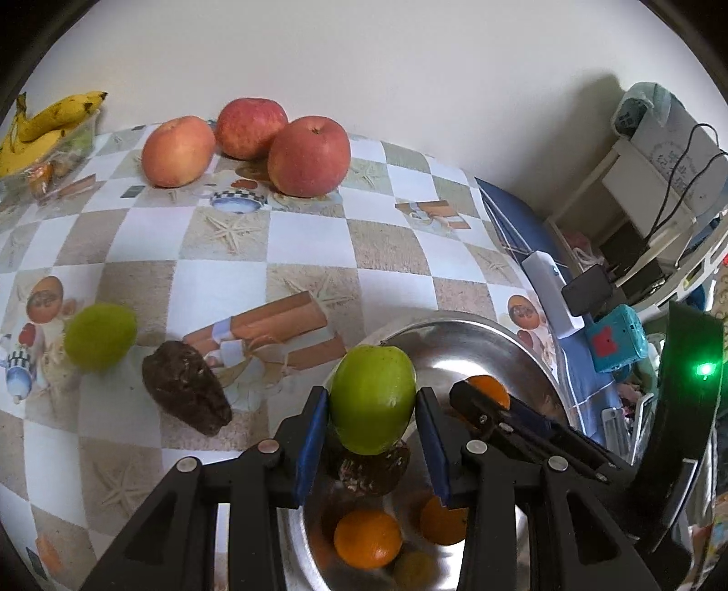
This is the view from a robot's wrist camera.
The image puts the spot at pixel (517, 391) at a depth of 208 millimetres.
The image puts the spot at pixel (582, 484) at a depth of 51 millimetres.
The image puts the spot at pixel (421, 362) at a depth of 189 millimetres.
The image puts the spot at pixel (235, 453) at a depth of 128 millimetres.
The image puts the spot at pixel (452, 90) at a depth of 277 millimetres.
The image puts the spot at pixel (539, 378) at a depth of 201 millimetres.
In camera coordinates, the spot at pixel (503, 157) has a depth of 382 millimetres.
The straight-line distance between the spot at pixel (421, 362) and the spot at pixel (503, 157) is 416 millimetres.
